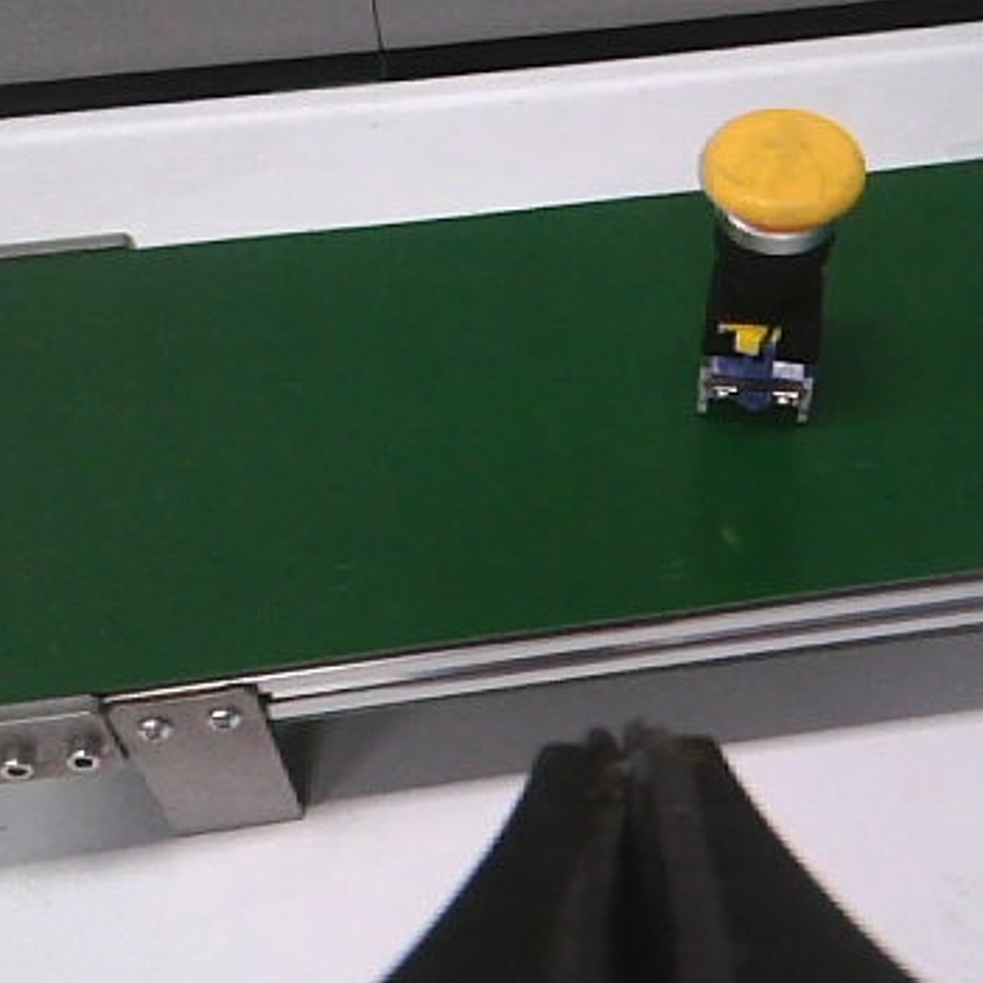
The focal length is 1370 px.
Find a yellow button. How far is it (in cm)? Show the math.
Location: (779, 166)
Edge pixels: (701, 170), (863, 170)
Span in pixels = 863 − 701 = 162 px
Actual span ≈ 3.6 cm
Depth = focal length × actual span / span in pixels = 1370 × 3.6 / 162 = 30.4 cm
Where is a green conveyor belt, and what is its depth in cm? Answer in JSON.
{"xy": [214, 460], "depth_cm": 35.5}
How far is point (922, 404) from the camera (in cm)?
36.7
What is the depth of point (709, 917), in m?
0.08
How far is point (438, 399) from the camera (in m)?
0.37
